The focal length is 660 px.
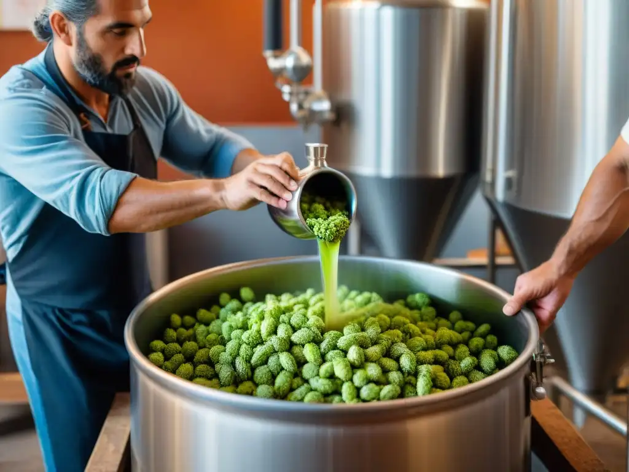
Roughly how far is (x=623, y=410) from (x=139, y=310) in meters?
1.59

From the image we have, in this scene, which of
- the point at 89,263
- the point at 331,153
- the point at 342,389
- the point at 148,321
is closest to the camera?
the point at 342,389

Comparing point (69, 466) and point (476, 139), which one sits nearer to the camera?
point (69, 466)

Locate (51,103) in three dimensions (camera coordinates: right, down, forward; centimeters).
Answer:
(-47, -24, 120)

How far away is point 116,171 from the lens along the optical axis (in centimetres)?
114

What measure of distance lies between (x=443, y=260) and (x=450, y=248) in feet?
1.64

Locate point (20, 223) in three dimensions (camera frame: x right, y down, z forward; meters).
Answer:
(-0.57, -0.02, 1.28)

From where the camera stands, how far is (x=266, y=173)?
41.9 inches

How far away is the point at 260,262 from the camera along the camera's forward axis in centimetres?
133

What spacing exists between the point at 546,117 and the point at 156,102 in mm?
876

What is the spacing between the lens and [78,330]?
1361 millimetres

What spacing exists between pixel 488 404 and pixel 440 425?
0.25 feet

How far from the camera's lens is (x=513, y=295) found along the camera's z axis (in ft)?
3.62

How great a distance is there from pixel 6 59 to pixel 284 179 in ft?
2.81

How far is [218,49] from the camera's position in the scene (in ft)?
12.2

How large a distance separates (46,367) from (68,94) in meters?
0.55

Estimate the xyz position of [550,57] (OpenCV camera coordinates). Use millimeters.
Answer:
(522, -396, 1467)

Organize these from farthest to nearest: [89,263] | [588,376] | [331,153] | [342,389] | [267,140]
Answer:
[267,140] → [331,153] → [588,376] → [89,263] → [342,389]

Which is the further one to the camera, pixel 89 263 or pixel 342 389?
pixel 89 263

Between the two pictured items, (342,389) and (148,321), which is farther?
(148,321)

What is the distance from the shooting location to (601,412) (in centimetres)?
166

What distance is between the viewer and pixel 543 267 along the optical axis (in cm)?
117

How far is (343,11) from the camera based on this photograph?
1889mm
